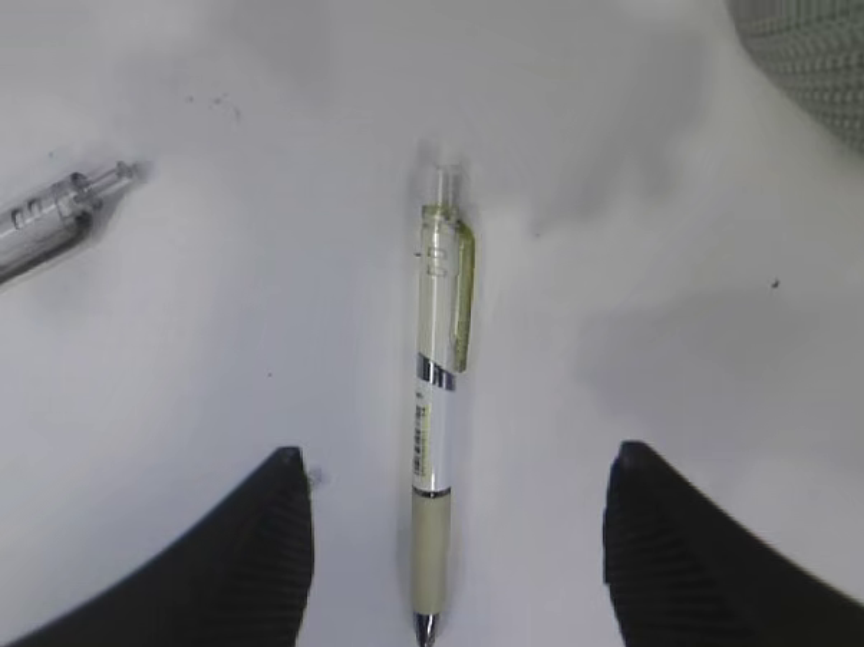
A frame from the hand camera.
In the left-right direction, the basket at (846, 71) is displaced from the claw by 3.4 in to the right.
The distance separating the cream pen at (438, 431) from the fingertips is 3.5 in.
In the gripper's own frame, the basket at (846, 71)'s up/down displacement from the approach line is 2.3 in up.
